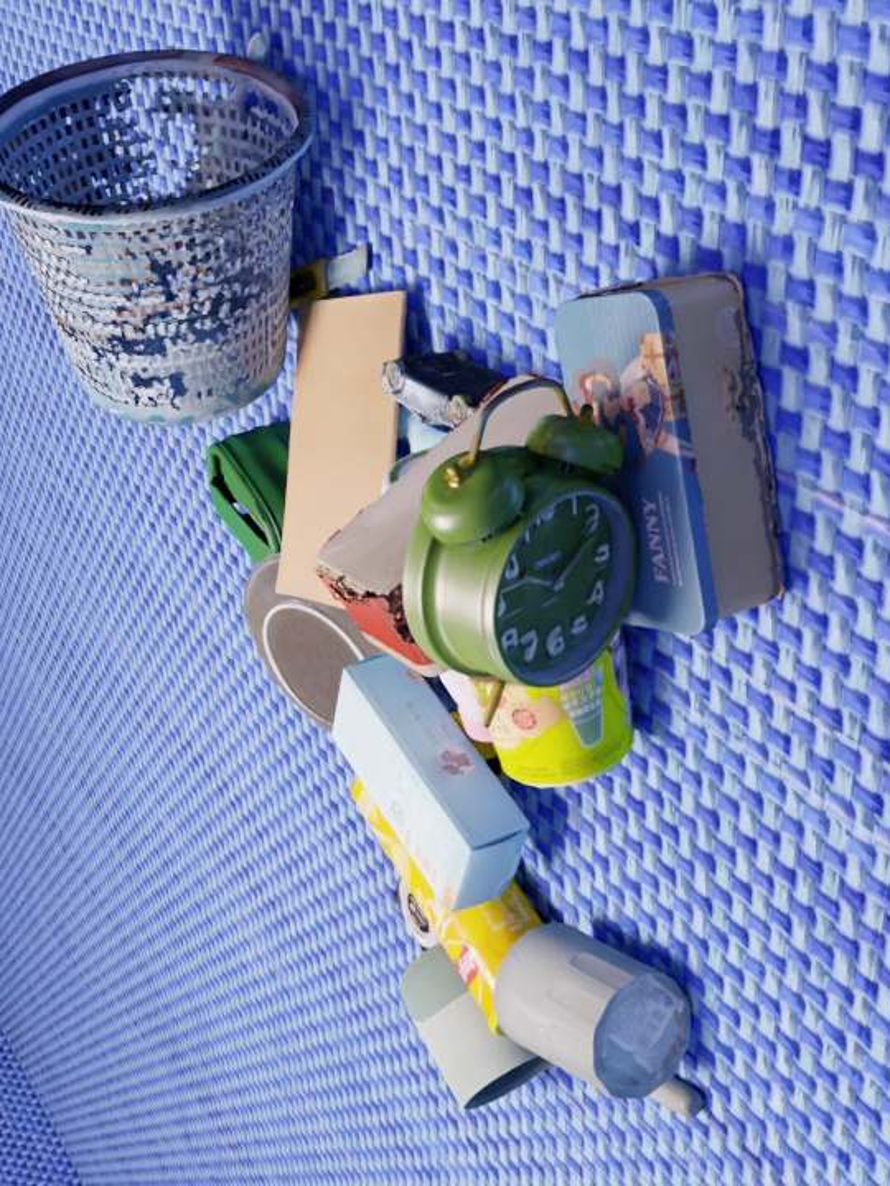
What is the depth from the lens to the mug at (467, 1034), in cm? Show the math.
Edges: (408, 965), (517, 1087)
True span across the line of sight ≈ 12.0 cm
Span in pixels = √((517 - 408)² + (1087 - 965)²) = 164 px
Focal length ≈ 1510 px
Distance = focal length × true span / span in pixels = 1510 × 12.0 / 164 = 110.5 cm
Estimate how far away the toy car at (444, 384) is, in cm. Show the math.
Edges: (382, 379), (507, 379)
True span across the line of sight ≈ 7.5 cm
Span in pixels = 507 - 382 = 125 px
Distance = focal length × true span / span in pixels = 1510 × 7.5 / 125 = 90.6 cm
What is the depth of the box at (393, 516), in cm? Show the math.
Edges: (536, 377), (387, 650)
True span across the line of sight ≈ 16.6 cm
Span in pixels = √((536 - 387)² + (650 - 377)²) = 311 px
Distance = focal length × true span / span in pixels = 1510 × 16.6 / 311 = 80.6 cm
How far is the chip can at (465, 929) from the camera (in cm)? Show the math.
Edges: (351, 783), (503, 1032)
True span across the line of sight ≈ 20.7 cm
Span in pixels = √((503 - 351)² + (1032 - 783)²) = 292 px
Distance = focal length × true span / span in pixels = 1510 × 20.7 / 292 = 107.0 cm
